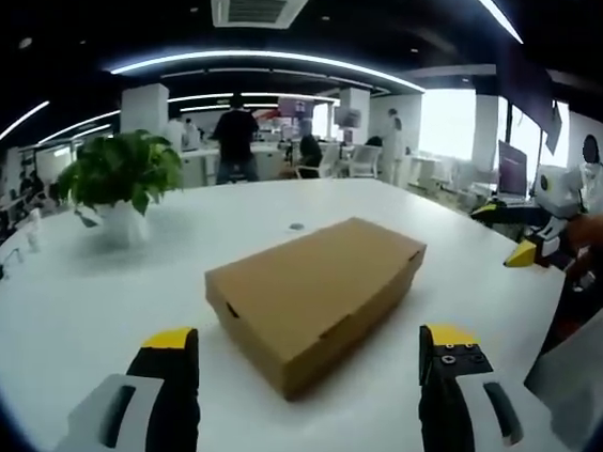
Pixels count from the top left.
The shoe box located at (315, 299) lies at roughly 21.9 cm from the camera.
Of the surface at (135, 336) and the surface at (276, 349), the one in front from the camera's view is the surface at (276, 349).
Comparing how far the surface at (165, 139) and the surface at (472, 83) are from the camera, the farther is the surface at (472, 83).
